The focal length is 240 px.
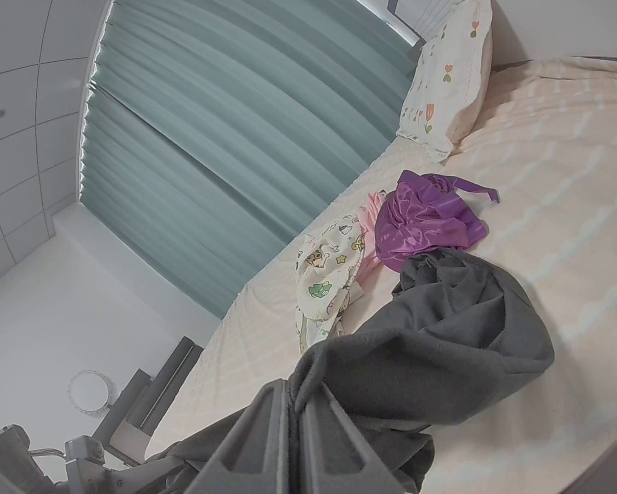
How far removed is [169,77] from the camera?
1.427 m

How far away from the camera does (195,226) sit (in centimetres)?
218.2

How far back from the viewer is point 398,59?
1172 millimetres

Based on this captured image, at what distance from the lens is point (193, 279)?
2.657m

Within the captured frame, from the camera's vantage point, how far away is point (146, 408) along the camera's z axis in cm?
184.8

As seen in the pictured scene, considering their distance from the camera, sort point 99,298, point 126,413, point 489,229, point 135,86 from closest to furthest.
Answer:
1. point 489,229
2. point 135,86
3. point 126,413
4. point 99,298

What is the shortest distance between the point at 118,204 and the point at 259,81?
2172 mm

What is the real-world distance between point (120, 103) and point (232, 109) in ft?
3.936

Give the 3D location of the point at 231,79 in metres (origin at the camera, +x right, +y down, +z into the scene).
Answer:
(-0.504, -1.154, 1.393)

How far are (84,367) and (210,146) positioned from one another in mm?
2754

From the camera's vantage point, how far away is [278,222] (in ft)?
6.423

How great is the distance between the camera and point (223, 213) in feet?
6.652

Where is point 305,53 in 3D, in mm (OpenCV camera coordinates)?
(2, -1191, 1242)

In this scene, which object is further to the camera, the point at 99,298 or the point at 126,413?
the point at 99,298

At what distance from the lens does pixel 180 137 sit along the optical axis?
1.695 metres

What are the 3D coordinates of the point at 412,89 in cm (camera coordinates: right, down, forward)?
(45.1, -66.6, 87.4)

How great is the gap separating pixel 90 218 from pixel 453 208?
3792 mm

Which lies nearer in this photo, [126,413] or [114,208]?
[126,413]

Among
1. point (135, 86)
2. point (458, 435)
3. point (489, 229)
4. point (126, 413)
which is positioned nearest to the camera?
point (458, 435)

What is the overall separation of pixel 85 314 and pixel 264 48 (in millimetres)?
3271

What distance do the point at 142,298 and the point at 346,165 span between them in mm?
2705

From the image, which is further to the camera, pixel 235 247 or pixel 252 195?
pixel 235 247

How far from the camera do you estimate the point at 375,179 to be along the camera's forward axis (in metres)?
0.902
